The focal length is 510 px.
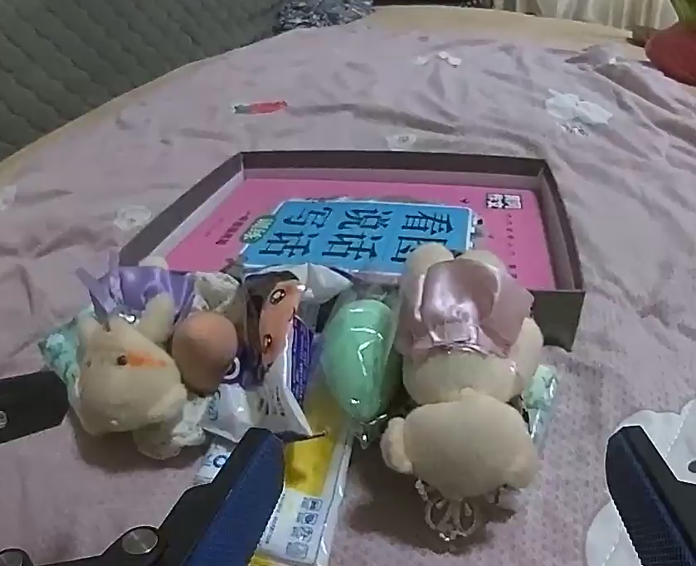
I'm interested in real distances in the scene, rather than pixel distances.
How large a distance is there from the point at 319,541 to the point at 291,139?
0.480 meters

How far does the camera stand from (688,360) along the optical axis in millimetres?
249

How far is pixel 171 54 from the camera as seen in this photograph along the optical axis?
991mm

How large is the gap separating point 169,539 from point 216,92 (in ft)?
2.553

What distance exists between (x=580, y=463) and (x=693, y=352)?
119mm

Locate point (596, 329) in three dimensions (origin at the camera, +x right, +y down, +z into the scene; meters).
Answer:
(0.149, 0.028, 0.281)

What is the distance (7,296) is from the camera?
13.76 inches

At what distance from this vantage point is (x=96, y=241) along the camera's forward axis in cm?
42.6

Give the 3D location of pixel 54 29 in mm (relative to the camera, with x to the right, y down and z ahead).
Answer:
(-520, -419, 688)

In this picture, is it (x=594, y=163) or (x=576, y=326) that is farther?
(x=594, y=163)

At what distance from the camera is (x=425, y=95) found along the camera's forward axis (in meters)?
0.666

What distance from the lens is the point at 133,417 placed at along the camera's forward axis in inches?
8.60

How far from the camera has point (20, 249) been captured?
0.424 metres

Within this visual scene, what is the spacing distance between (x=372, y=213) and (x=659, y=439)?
28.4 centimetres

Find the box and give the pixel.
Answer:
(562,249)

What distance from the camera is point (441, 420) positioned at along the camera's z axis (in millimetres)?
180

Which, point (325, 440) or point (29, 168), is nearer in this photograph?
point (325, 440)

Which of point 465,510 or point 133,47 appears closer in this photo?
point 465,510
